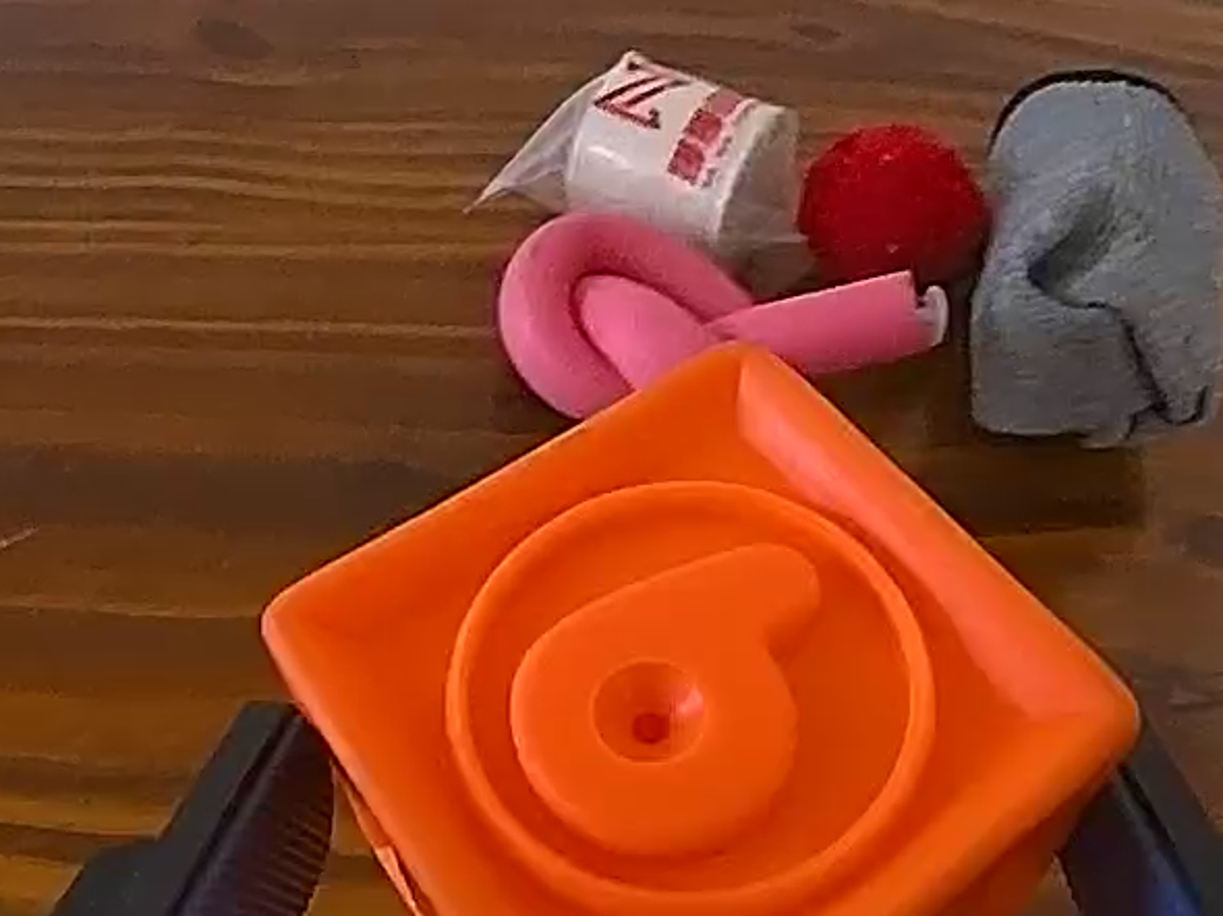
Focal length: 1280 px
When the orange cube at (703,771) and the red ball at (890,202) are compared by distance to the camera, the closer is the orange cube.
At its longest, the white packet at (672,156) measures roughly 0.05 m.
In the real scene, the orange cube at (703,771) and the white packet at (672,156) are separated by 0.18 m, point to point.
